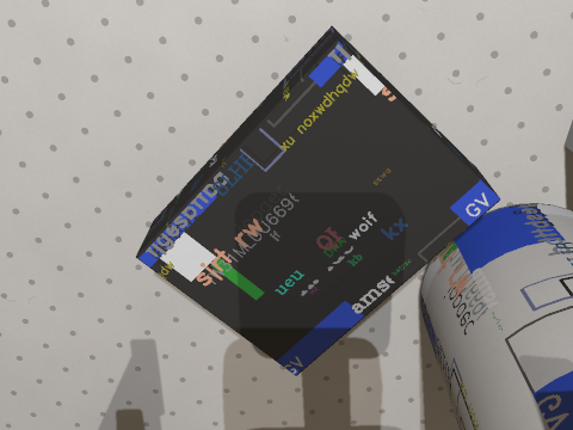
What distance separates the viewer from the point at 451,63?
7.19 inches

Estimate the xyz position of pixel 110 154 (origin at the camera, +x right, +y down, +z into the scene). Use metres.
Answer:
(-0.055, -0.019, 0.196)

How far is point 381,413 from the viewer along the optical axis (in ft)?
0.78

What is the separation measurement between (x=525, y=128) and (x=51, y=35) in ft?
0.47

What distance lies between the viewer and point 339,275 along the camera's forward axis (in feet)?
0.60

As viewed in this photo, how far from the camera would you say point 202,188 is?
0.17 meters

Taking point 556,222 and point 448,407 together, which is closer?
point 556,222

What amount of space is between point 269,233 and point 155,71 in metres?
0.06

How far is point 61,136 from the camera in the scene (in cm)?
19.4

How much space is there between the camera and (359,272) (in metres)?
0.18

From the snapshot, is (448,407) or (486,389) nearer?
(486,389)

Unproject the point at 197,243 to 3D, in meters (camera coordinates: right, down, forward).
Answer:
(-0.026, 0.008, 0.178)

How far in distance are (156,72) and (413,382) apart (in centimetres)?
14.4

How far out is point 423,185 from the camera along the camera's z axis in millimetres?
170

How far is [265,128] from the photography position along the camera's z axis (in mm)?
164

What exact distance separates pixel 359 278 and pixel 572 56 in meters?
0.09
